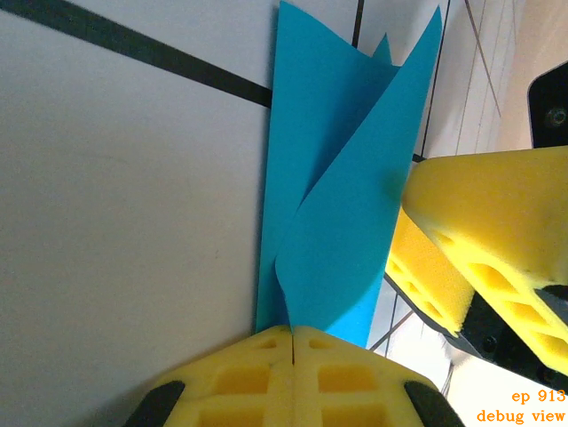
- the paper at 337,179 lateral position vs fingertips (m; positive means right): 0.014
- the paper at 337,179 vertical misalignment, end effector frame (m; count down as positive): -0.038
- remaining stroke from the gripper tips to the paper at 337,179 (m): 0.024
